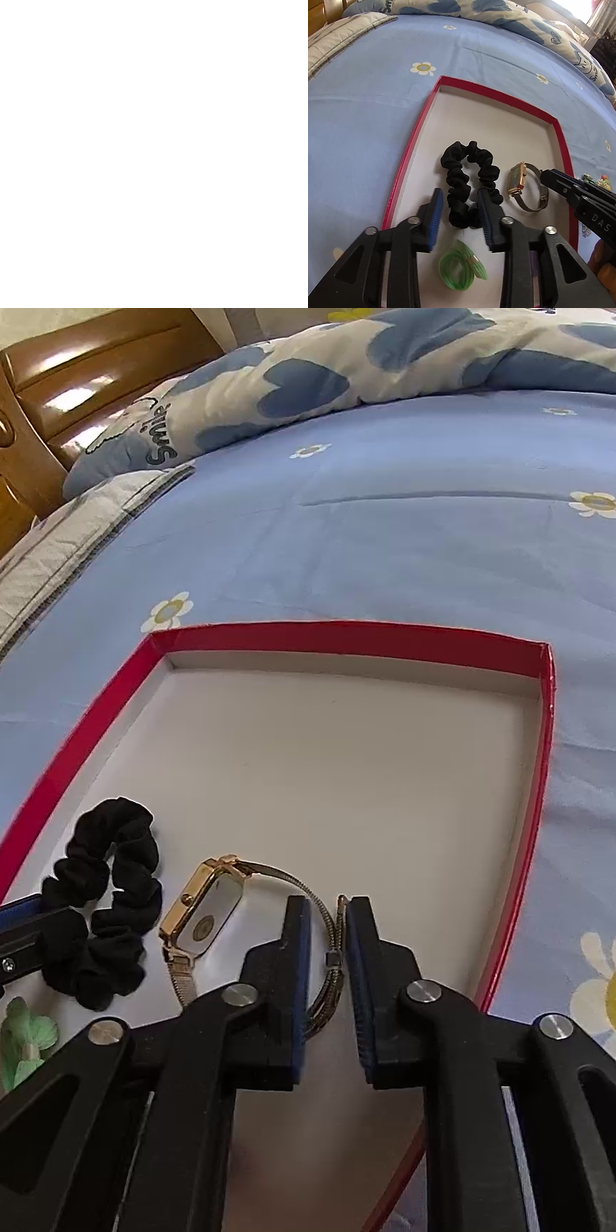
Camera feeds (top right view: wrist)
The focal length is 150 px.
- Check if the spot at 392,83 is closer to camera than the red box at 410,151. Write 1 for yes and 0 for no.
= 0
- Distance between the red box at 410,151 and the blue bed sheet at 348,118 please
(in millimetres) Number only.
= 114
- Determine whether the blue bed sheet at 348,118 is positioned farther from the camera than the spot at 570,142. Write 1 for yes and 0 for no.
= 0
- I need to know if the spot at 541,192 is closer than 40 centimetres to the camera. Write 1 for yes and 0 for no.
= 1
